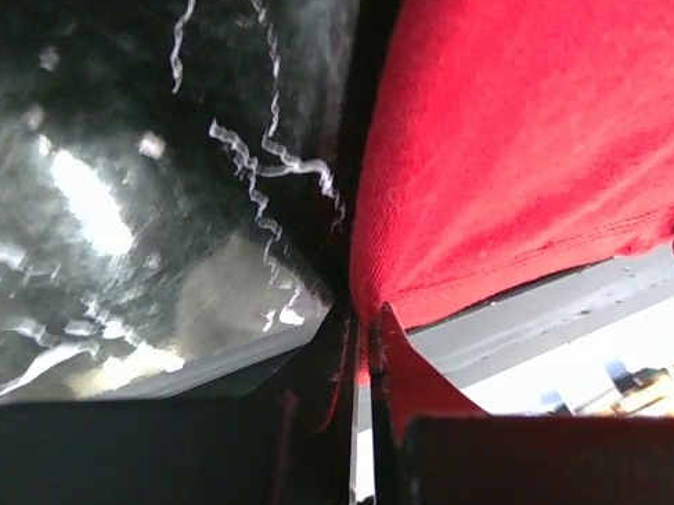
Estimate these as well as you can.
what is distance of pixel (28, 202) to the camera 81 millimeters.
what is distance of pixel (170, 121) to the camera 77 millimeters.
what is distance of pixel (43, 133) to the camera 71 millimeters.
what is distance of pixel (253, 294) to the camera 130 millimeters.
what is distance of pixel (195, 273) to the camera 113 millimeters.
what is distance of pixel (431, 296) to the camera 157 millimeters.
